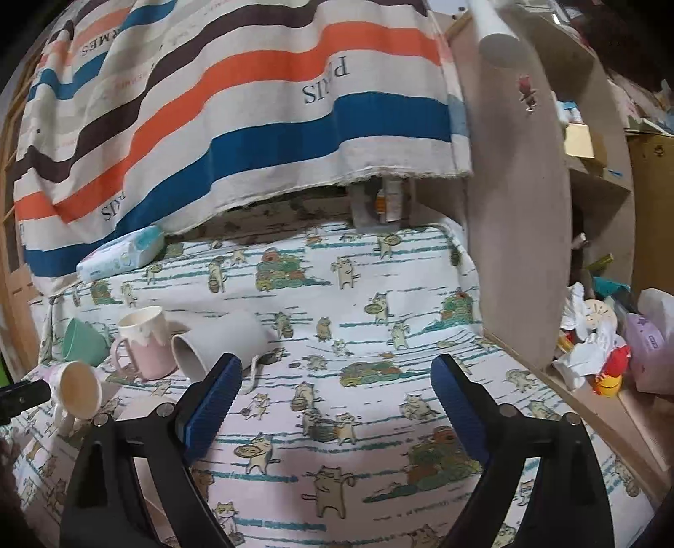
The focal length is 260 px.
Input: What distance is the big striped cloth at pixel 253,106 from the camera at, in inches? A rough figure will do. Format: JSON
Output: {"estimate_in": 12}
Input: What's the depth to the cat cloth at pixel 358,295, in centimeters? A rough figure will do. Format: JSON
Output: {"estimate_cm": 40}
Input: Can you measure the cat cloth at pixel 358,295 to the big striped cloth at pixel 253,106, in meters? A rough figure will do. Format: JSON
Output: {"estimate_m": 0.33}
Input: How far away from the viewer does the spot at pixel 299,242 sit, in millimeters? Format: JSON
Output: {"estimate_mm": 381}
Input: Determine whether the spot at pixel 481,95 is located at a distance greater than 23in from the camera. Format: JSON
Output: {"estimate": false}
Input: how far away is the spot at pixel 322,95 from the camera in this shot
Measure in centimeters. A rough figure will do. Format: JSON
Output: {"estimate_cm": 33}
